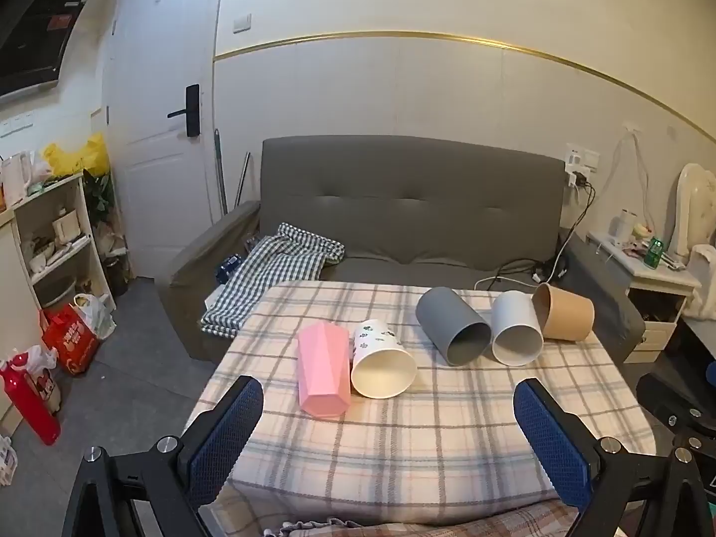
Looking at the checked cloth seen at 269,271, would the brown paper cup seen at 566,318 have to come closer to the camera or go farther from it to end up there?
farther
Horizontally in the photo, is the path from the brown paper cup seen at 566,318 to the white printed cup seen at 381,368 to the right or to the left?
left
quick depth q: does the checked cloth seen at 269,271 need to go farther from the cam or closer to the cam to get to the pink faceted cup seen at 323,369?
closer
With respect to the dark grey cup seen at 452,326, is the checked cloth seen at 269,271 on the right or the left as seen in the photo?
left
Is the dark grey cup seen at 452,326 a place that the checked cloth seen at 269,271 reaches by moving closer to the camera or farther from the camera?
closer
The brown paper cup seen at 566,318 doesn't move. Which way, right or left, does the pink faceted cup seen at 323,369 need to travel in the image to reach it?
right
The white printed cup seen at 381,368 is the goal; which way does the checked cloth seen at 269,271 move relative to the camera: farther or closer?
closer
